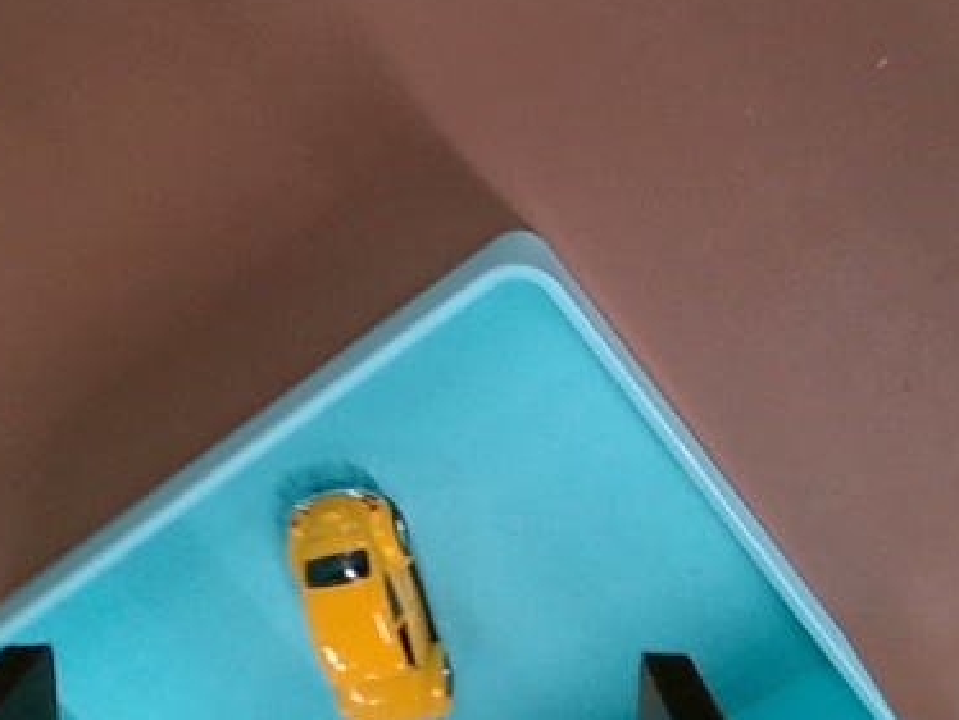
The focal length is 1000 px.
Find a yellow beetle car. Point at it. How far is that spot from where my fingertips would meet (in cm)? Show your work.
Where the fingertips would meet: pixel (356, 675), depth ≈ 16.4 cm
Yellow beetle car: pixel (383, 662), depth ≈ 38.2 cm
Forward = object depth − fingertip depth = 38.2 − 16.4 = 21.8 cm
Right of the fingertips ≈ -0.4 cm
Down from the fingertips ≈ 7.5 cm
Distance = √(forward² + right² + down²) = √(21.8² + (-0.4)² + 7.5²) = 23.1 cm
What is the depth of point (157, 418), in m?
0.401
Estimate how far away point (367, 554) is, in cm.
37.5
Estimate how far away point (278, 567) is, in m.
0.416
